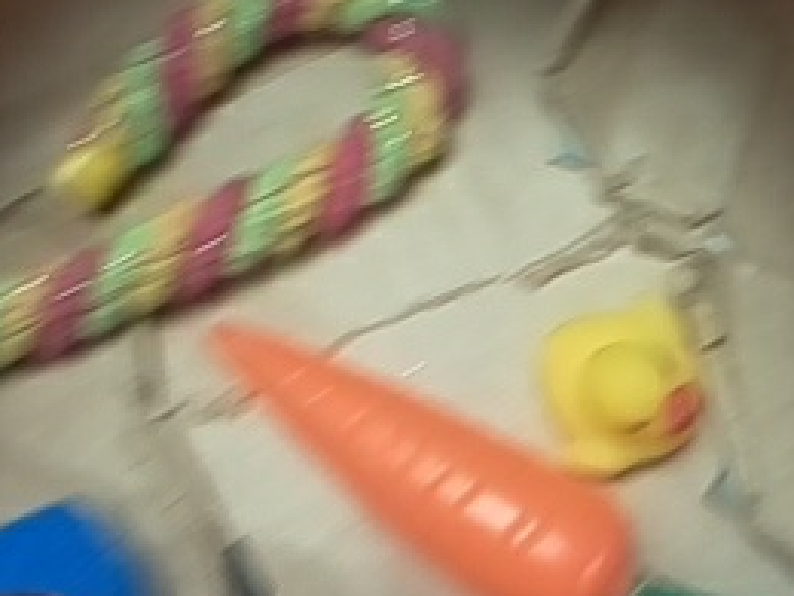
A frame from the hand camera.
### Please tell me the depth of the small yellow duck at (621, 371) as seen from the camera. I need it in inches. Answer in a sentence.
The estimated depth of the small yellow duck at (621, 371) from the camera is 7.8in.

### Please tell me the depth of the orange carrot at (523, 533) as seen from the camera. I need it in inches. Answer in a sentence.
The estimated depth of the orange carrot at (523, 533) from the camera is 7.4in.

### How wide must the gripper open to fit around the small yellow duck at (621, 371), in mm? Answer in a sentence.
For the small yellow duck at (621, 371), the width is 30mm.

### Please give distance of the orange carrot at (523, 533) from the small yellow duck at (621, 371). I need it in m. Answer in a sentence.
A straight line from the orange carrot at (523, 533) to the small yellow duck at (621, 371) would be 0.037m long.

